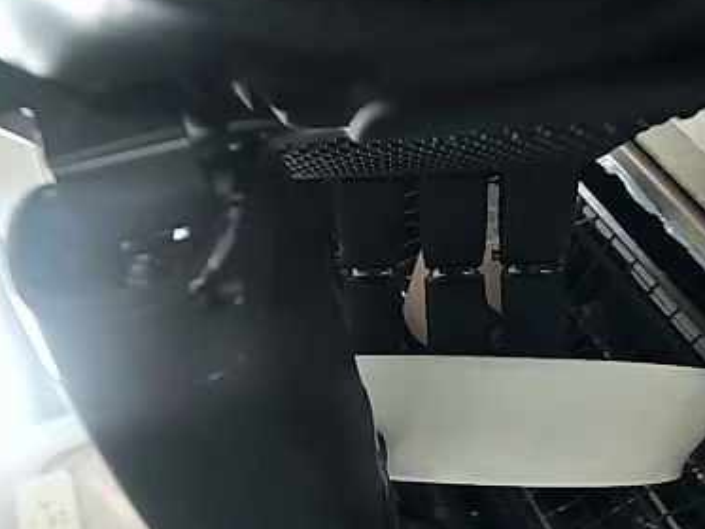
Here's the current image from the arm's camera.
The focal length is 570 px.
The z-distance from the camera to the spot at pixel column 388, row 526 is 85 mm.
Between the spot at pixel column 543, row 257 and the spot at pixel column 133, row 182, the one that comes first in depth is the spot at pixel column 133, row 182.
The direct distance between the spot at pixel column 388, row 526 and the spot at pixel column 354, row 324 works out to 68 mm.
